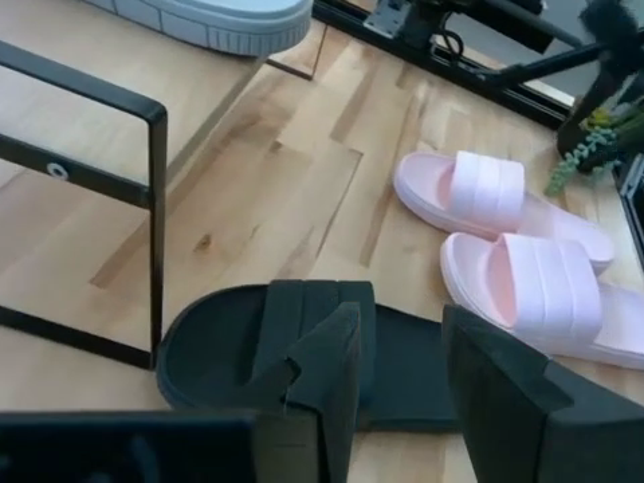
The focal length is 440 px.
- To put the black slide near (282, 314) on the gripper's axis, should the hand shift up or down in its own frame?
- It's down in the gripper's frame.
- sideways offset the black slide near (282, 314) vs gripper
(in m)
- My estimate is 0.059 m left.
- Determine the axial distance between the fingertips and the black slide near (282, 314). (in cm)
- 13.3 cm from the fingertips.
